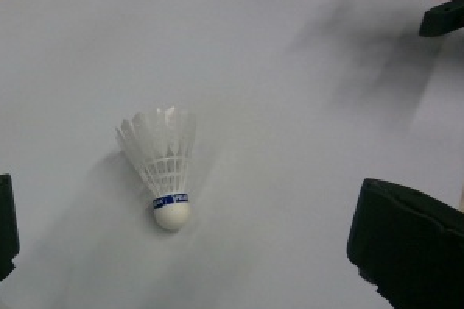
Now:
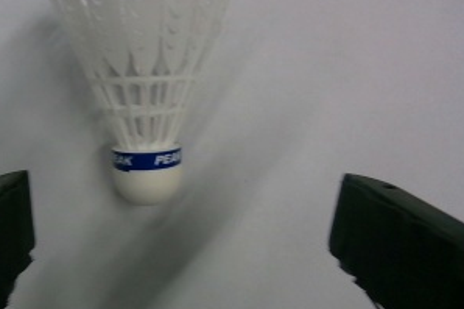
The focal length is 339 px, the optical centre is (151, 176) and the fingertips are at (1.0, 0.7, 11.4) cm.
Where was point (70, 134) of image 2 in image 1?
[128, 205]
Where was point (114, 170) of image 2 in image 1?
[154, 210]
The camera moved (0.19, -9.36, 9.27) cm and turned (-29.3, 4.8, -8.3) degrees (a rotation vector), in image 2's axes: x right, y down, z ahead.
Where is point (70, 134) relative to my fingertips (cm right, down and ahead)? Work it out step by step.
Match in image 1: (128, 205)
Lens distortion: small
Without the rotation = (128, 205) rotated by (29.3, -4.8, 8.3) degrees = (104, 15)
Disparity in y = 15 − 134 = -119 px
Pixels from centre = 15 − 176 = -161 px
Depth = (focal length × move down − pixels from centre × move ahead) ÷ disparity = (339 × (-9.36) − (-161) × 9.27) ÷ (-119) = (-3173.04 − (-1492.47)) ÷ (-119) = -1680.57 ÷ (-119) = 14.1 cm
Right of the camera = (x − centre x) × depth ÷ focal length = (70 − 151) × 14.1 ÷ 339 = -3.4 cm
Down from the camera = (y − centre y) × depth ÷ focal length = (134 − 176) × 14.1 ÷ 339 = -1.7 cm
From the fingertips = (right, down, depth) − fingertips = (-3.4, -1.7, 14.1) − (1.0, 0.7, 11.4) = (-4.4, -2.4, 2.7) cm
Between the fingers? no
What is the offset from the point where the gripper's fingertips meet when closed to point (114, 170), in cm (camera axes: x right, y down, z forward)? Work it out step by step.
Match in image 1: (154, 210)
Lens distortion: small
Without the rotation = (154, 210) rotated by (29.3, -4.8, 8.3) degrees = (132, 26)
Disparity in y = 26 − 170 = -144 px
Pixels from centre = 26 − 176 = -150 px
Depth = (focal length × move down − pixels from centre × move ahead) ÷ disparity = (339 × (-9.36) − (-150) × 9.27) ÷ (-144) = (-3173.04 − (-1390.5)) ÷ (-144) = -1782.54 ÷ (-144) = 12.4 cm
Right of the camera = (x − centre x) × depth ÷ focal length = (114 − 151) × 12.4 ÷ 339 = -1.4 cm
Down from the camera = (y − centre y) × depth ÷ focal length = (170 − 176) × 12.4 ÷ 339 = -0.2 cm
From the fingertips = (right, down, depth) − fingertips = (-1.4, -0.2, 12.4) − (1.0, 0.7, 11.4) = (-2.4, -0.9, 1.0) cm
Between the fingers? maybe
